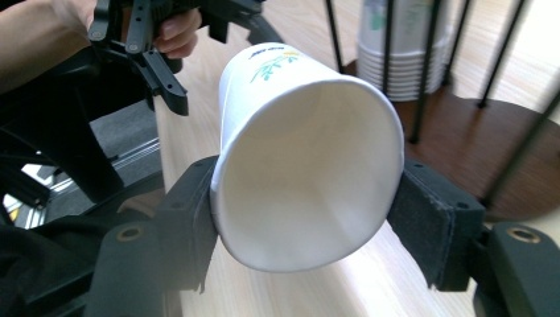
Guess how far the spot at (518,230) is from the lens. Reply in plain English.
The camera sees the spot at (518,230) at a depth of 2.5 in.

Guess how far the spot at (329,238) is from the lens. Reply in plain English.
The camera sees the spot at (329,238) at a depth of 4.2 in.

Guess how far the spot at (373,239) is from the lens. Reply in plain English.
The camera sees the spot at (373,239) at a depth of 7.5 in.

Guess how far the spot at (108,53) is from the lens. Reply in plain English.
The camera sees the spot at (108,53) at a depth of 7.4 in.

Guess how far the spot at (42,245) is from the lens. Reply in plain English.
The camera sees the spot at (42,245) at a depth of 11.6 in.

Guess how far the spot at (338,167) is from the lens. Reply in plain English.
The camera sees the spot at (338,167) at a depth of 4.9 in.

